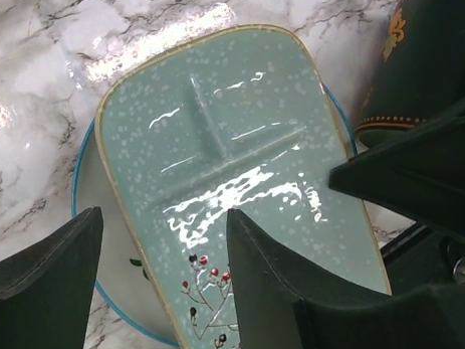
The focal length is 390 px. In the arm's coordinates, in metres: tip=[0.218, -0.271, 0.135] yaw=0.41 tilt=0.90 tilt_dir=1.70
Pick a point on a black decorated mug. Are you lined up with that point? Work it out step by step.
Black decorated mug: at (440, 49)
Going straight down, the gripper lands at: (128, 202)
Gap right in the picture: about 0.194 m
Gap up in the picture: about 0.092 m
Picture right, in the arm's axes = (cos(yaw), sin(yaw)) = (cos(0.41), sin(0.41)) = (0.917, 0.399)
Picture up, in the arm's axes = (-sin(yaw), cos(yaw)) = (-0.399, 0.917)
Move = gap right * picture right + gap up * picture up = 0.194 * (0.917, 0.399) + 0.092 * (-0.399, 0.917) = (0.141, 0.162) m
Target = tip + move = (0.218, -0.271) + (0.141, 0.162) = (0.359, -0.109) m
Length of the move = sqrt(0.141^2 + 0.162^2) = 0.215 m
Lined up (within 0.02 m)? 0.215 >= 0.02, so no
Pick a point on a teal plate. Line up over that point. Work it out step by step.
Teal plate: at (221, 125)
Going straight down, the gripper lands at: (128, 202)
Gap right in the picture: about 0.054 m
Gap up in the picture: about 0.042 m
Picture right, in the arm's axes = (cos(yaw), sin(yaw)) = (cos(0.41), sin(0.41)) = (0.917, 0.399)
Picture up, in the arm's axes = (-sin(yaw), cos(yaw)) = (-0.399, 0.917)
Move = gap right * picture right + gap up * picture up = 0.054 * (0.917, 0.399) + 0.042 * (-0.399, 0.917) = (0.033, 0.060) m
Target = tip + move = (0.218, -0.271) + (0.033, 0.060) = (0.251, -0.211) m
Length of the move = sqrt(0.033^2 + 0.060^2) = 0.068 m
Already lined up (within 0.02 m)? 0.068 >= 0.02, so no
